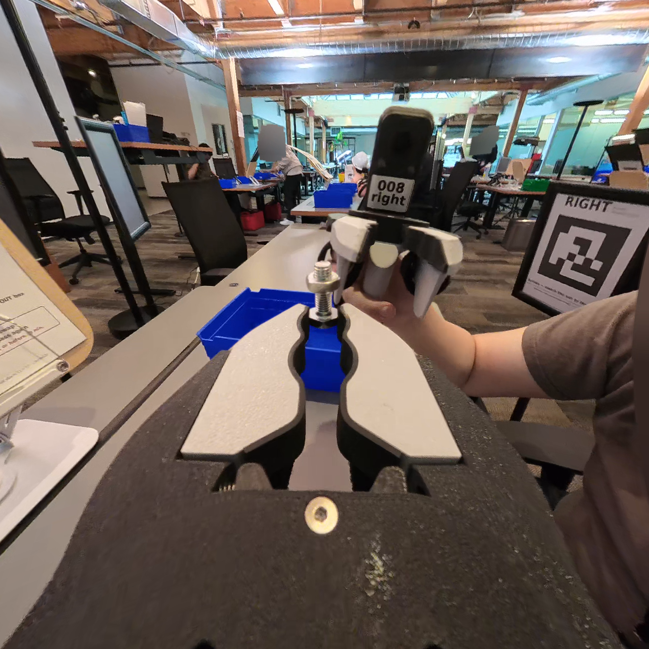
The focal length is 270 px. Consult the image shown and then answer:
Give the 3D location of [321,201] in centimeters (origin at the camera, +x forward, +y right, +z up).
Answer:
(200.0, -1.9, 90.2)

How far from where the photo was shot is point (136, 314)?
75.83 inches

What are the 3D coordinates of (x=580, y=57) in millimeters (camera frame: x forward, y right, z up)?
(4379, 4118, 4292)

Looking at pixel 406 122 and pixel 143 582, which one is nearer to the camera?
pixel 143 582

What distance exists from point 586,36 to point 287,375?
22.813 feet

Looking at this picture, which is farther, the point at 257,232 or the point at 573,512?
the point at 257,232

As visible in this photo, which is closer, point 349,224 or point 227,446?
point 227,446

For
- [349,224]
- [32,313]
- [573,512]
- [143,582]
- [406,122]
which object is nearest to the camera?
[143,582]

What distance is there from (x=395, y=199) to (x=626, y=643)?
473 millimetres

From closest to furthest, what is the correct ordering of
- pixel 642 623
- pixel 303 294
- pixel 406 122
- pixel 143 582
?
pixel 143 582, pixel 406 122, pixel 642 623, pixel 303 294

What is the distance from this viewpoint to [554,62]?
444.6cm

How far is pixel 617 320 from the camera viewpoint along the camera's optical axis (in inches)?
11.80

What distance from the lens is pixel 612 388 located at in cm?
30.5

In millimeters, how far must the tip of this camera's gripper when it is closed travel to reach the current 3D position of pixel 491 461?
99

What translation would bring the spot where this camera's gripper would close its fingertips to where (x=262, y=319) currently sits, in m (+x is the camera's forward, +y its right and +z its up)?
(0.518, -0.150, 0.004)

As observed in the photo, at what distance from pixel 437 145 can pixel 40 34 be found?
5.744 meters

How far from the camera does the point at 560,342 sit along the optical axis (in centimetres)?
34.5

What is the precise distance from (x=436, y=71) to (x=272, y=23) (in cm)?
282.1

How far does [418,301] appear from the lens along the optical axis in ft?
0.660

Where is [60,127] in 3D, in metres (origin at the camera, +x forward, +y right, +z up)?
(1.371, -1.330, 0.993)

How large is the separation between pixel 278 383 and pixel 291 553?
0.043 m

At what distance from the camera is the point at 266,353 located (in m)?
0.094

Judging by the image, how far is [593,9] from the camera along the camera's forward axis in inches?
150.86

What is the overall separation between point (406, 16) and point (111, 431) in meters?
6.328

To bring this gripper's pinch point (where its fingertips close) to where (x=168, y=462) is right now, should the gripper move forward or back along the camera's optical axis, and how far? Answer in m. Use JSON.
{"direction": "back", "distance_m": 0.083}

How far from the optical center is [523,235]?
3701 millimetres

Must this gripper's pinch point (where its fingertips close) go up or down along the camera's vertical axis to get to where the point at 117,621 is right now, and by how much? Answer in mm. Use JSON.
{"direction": "down", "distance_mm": 49}
